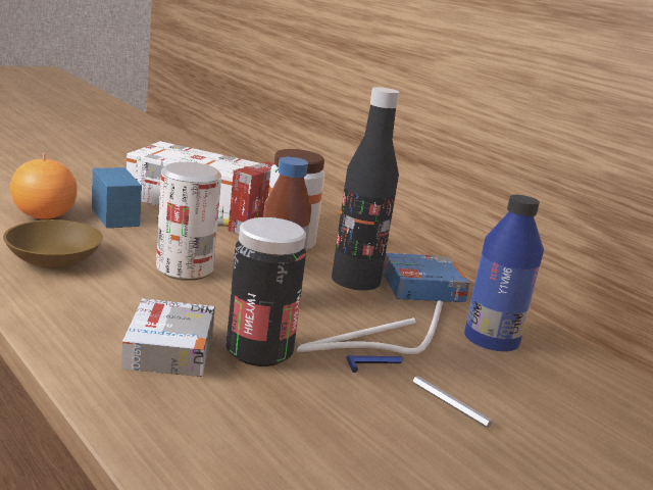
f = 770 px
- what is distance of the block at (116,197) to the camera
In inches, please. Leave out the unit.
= 38.1
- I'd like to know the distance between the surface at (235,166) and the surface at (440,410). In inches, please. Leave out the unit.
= 20.7
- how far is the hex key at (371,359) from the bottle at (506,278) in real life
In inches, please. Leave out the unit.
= 6.4
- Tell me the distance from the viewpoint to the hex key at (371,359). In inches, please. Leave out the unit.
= 29.2
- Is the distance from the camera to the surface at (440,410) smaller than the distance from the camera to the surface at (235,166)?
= Yep.
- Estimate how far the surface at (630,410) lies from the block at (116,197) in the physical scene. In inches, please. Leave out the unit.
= 25.3
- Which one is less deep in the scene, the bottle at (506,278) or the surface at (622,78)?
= bottle at (506,278)
